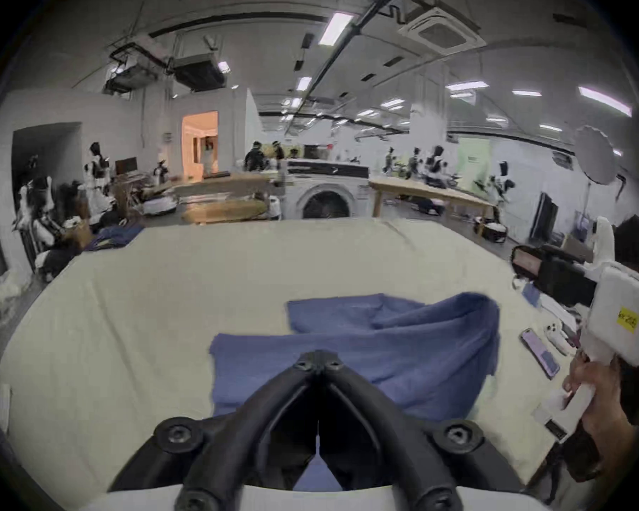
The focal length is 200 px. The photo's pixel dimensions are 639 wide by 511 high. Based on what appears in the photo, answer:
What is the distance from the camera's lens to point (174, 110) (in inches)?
151.46

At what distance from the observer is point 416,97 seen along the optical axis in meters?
4.802

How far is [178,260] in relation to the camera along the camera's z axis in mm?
527

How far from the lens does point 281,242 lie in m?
0.695

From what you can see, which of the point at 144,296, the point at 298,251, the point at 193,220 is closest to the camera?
the point at 144,296

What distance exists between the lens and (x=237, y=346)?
294 millimetres

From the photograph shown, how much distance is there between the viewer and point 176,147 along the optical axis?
4384 mm

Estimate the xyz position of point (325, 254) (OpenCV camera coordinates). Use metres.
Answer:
(0.019, -0.003, 0.631)

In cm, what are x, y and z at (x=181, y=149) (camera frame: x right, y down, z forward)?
(-407.1, -320.1, 455.9)

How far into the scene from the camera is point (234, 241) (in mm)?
676

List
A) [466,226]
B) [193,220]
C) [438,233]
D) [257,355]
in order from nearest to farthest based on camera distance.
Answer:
[257,355] → [438,233] → [193,220] → [466,226]

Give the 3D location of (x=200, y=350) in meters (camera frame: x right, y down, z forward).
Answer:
(-0.201, 0.159, 0.276)

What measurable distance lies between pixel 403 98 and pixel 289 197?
786.3 cm

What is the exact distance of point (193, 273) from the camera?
0.473 m

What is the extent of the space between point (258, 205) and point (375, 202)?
0.989m

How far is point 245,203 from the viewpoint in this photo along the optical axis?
1760mm

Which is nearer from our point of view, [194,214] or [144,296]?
[144,296]

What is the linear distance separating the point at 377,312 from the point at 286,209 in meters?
1.075

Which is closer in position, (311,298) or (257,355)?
(257,355)

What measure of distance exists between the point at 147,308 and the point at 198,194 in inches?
46.46

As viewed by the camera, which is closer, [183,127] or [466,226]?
[466,226]

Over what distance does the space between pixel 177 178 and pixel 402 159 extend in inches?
268.44

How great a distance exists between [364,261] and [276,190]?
3.456 feet
